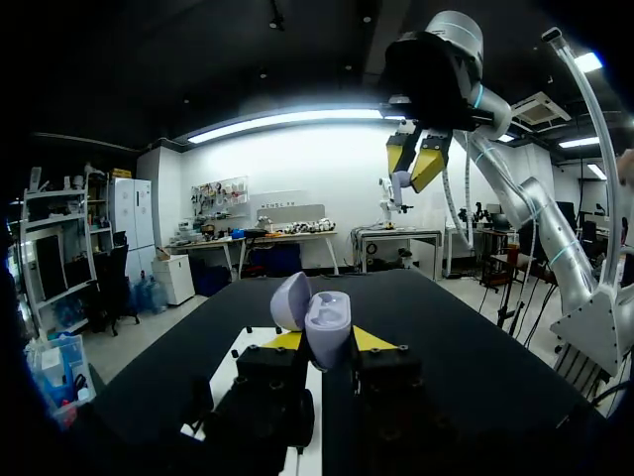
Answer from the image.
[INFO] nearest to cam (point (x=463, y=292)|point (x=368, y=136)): point (x=463, y=292)
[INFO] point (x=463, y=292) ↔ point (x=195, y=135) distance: 446cm
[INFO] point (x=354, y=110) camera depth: 243cm
